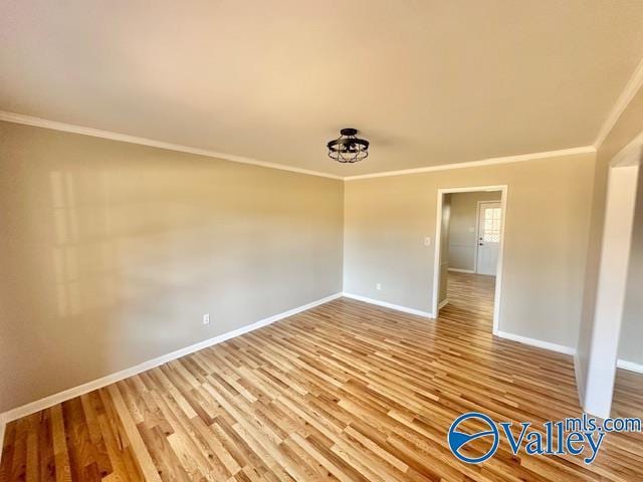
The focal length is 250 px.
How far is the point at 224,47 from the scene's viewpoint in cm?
123

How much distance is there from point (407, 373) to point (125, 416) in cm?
267

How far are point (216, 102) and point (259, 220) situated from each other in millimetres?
2064

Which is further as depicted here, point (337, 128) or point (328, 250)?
point (328, 250)

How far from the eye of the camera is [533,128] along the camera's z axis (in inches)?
88.7

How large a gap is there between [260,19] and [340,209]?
4182 millimetres

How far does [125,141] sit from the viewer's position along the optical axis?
2.55 metres

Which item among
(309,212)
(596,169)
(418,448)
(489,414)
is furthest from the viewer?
(309,212)

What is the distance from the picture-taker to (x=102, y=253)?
2.46 metres

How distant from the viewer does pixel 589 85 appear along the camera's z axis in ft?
5.02

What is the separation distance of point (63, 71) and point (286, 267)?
3261 mm

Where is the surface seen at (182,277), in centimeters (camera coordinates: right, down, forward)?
(-166, 44, 303)

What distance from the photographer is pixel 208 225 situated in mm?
3225

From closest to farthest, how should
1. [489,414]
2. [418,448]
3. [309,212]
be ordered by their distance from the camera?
[418,448]
[489,414]
[309,212]

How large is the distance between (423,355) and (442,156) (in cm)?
254

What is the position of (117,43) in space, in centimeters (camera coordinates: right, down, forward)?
(-97, -93, 120)

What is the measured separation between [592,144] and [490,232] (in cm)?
493

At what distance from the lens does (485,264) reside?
287 inches

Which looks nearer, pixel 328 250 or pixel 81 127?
pixel 81 127

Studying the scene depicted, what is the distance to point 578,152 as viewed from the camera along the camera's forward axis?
2.92 metres

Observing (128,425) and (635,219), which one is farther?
(635,219)

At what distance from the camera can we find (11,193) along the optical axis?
6.65ft

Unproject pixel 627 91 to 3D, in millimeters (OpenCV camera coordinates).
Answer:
(1873, -913, 1550)
